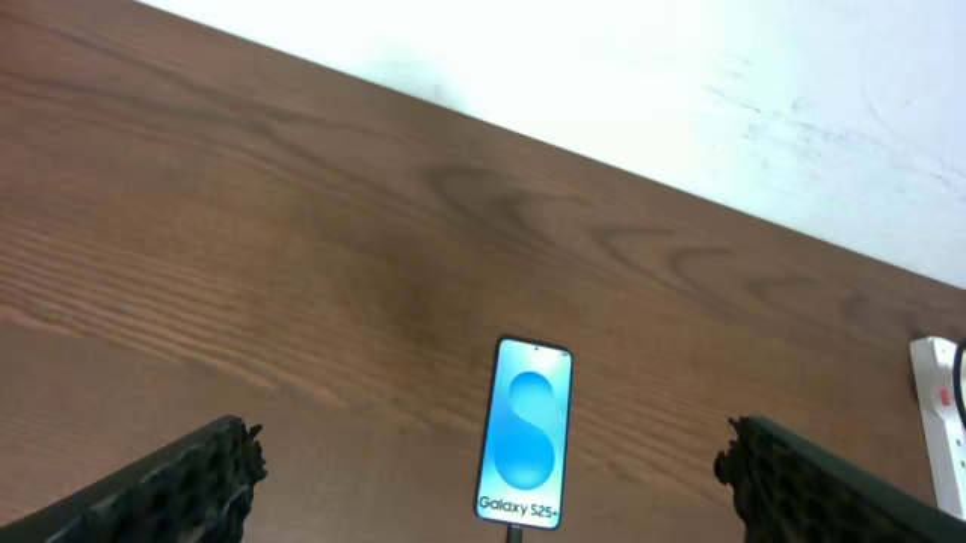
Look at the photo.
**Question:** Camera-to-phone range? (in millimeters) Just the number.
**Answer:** 445

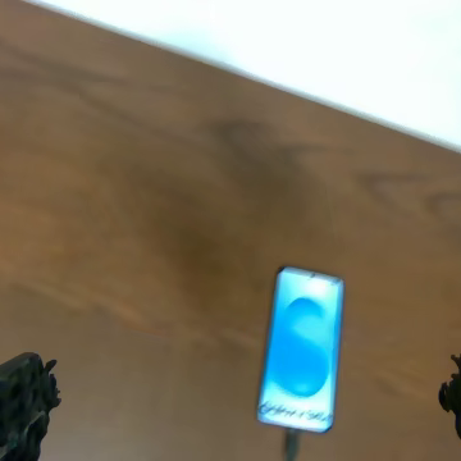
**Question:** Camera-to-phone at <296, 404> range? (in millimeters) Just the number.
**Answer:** 410

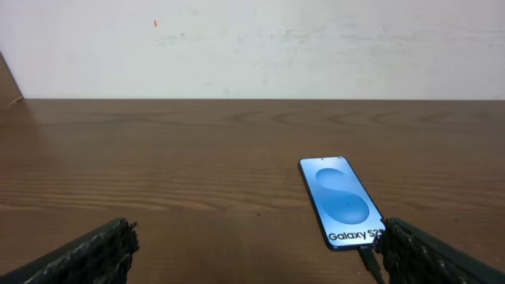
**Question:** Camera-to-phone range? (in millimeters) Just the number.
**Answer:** 310

